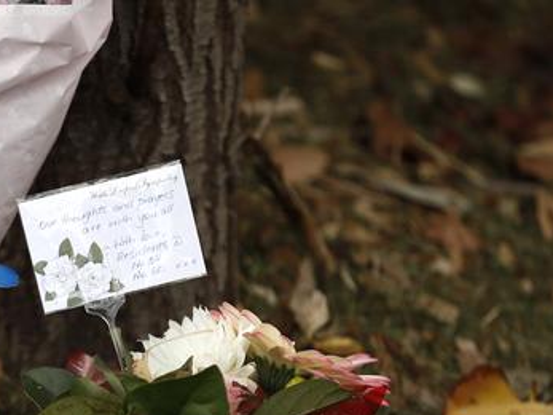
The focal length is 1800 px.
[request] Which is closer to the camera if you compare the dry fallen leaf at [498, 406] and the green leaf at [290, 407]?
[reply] the green leaf
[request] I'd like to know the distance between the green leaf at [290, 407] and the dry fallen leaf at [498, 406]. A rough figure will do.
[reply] about 335 mm
